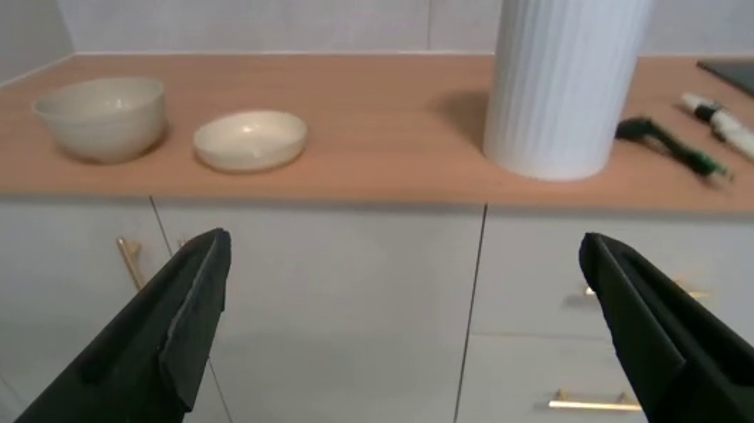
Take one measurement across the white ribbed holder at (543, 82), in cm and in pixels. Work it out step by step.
Real size: about 12.9 cm
Edges: (495, 75), (626, 94)
Apparent size = sqrt((626 - 495)^2 + (94 - 75)^2) = 132 px
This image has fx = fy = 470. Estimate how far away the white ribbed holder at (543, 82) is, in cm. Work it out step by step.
Depth = focal length * real size / apparent size = 470 * 12.9 / 132 = 45.9 cm
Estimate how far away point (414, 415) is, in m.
0.805
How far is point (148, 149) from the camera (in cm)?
57.5
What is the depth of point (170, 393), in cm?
9.6
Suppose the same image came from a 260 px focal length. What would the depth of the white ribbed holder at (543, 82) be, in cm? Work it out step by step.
Depth = focal length * real size / apparent size = 260 * 12.9 / 132 = 25.4 cm
